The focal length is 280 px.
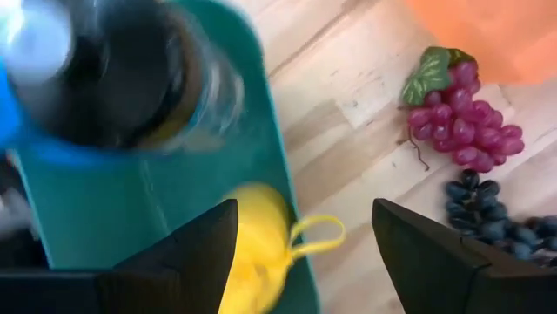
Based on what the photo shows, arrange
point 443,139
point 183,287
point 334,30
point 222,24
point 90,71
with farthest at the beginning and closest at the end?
point 334,30, point 443,139, point 222,24, point 90,71, point 183,287

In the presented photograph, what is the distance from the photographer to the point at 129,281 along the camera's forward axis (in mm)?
42

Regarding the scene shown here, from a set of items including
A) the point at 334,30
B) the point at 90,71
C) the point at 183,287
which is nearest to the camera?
the point at 183,287

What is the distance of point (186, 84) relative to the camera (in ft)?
0.454

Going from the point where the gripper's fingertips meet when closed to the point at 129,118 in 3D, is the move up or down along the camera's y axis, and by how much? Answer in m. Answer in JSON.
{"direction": "up", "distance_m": 0.037}

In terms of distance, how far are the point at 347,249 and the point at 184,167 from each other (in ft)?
0.658

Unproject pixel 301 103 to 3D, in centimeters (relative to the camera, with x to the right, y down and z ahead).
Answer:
(2.2, -5.9, 29.7)

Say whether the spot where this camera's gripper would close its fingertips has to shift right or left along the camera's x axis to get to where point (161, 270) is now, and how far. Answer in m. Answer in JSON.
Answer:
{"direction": "left", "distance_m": 0.034}

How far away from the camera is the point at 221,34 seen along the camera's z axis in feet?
0.681

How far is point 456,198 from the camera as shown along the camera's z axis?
0.922ft

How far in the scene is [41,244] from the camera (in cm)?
24.3

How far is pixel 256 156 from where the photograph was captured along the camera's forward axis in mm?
303

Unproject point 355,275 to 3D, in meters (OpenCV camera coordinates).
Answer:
(0.083, 0.128, 0.311)

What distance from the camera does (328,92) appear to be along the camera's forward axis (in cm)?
29.4

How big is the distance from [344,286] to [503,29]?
1.022 feet

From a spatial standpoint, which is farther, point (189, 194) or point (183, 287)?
point (189, 194)

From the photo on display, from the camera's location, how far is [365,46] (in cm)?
28.7

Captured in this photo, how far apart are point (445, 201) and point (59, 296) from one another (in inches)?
13.02

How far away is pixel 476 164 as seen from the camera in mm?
249

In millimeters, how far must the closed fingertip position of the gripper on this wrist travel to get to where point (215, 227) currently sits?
42

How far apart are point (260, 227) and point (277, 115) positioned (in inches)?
5.45

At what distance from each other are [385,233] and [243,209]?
131 mm

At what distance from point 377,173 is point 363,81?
0.097m

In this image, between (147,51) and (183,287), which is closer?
(183,287)

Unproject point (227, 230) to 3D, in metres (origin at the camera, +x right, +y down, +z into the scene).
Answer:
(-0.017, 0.023, 0.091)

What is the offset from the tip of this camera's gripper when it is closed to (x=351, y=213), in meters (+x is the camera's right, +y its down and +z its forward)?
(0.066, 0.039, 0.195)

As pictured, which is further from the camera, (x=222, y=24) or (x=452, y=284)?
(x=222, y=24)
